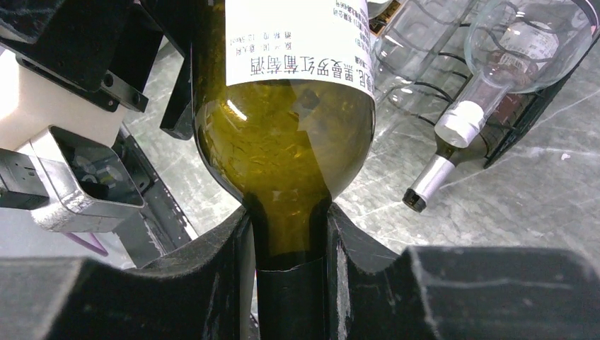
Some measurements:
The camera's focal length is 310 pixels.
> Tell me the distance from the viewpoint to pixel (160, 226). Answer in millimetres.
512 mm
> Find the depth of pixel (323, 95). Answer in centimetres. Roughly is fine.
10 cm
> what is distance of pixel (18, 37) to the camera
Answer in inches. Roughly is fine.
3 in
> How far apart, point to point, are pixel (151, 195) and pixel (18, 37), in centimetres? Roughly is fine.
49 cm
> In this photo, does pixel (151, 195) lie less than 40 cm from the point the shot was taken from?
no
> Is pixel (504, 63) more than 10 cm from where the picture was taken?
yes
